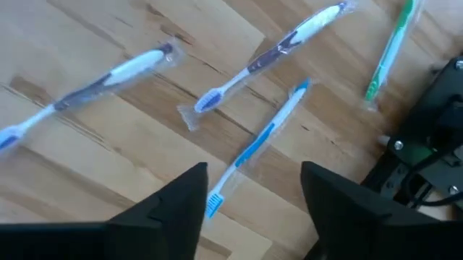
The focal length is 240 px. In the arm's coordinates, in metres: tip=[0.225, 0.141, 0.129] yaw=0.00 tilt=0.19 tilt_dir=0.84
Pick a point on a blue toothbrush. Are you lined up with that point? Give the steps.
Blue toothbrush: at (257, 145)
Going straight down, the gripper lands at: (230, 118)
Offset right in the picture ≈ 0.028 m
Offset up in the picture ≈ -0.031 m
Picture right, in the arm's axes = (cos(yaw), sin(yaw)) = (cos(0.00), sin(0.00)) = (1.000, 0.000)
Picture up, in the arm's axes = (-sin(yaw), cos(yaw)) = (0.000, 1.000)
Move = offset right × picture right + offset up × picture up = 0.028 × (1.000, 0.000) + (-0.031) × (0.000, 1.000) = (0.028, -0.031) m
New position = tip + move = (0.225, 0.141) + (0.028, -0.031) = (0.253, 0.110) m
Length of the move = √(0.028² + (-0.031)²) = 0.042 m
Lined up (within 0.02 m)? 0.042 ≥ 0.02, so no
